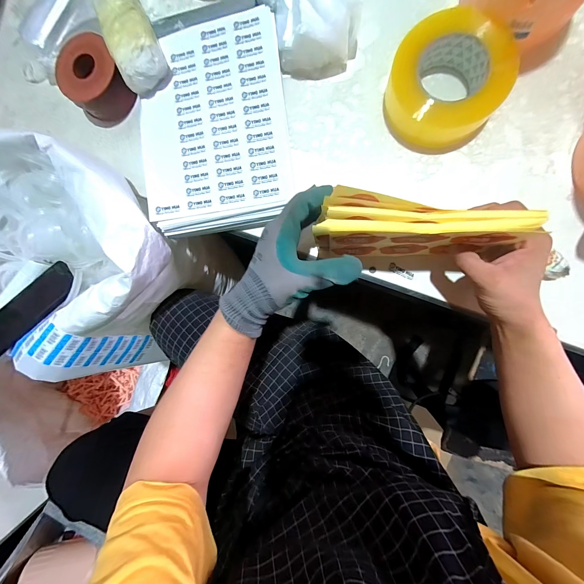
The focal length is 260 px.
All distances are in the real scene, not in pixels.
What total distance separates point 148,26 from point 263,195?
0.278 m

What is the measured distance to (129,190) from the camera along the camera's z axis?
0.375 m

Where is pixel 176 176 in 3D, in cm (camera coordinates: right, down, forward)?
(-16.2, -16.3, 36.8)

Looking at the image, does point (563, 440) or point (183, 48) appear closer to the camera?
point (563, 440)

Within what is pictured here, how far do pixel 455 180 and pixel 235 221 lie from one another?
0.308 metres

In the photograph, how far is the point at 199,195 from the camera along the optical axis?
366mm

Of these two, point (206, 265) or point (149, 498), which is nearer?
point (149, 498)

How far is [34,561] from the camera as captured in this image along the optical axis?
0.757 meters

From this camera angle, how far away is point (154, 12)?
0.413 meters

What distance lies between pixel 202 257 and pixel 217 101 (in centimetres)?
27.3

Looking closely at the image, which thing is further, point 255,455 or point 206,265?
point 206,265

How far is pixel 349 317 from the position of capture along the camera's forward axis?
84.9 centimetres

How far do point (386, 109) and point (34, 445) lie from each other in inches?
48.65

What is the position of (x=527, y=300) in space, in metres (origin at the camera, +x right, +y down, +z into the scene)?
(0.249, 0.009, 0.276)

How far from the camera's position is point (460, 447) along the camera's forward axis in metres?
0.550

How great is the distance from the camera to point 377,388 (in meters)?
0.440

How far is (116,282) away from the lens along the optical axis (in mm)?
357

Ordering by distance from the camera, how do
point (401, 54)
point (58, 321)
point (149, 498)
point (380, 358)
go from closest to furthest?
point (149, 498), point (401, 54), point (58, 321), point (380, 358)

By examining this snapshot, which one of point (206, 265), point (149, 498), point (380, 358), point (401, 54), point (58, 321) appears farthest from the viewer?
point (380, 358)

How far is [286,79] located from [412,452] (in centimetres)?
56.0

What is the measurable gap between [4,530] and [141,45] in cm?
135.2

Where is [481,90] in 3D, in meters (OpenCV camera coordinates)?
(0.225, -0.239, 0.311)

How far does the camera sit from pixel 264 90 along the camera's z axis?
351mm
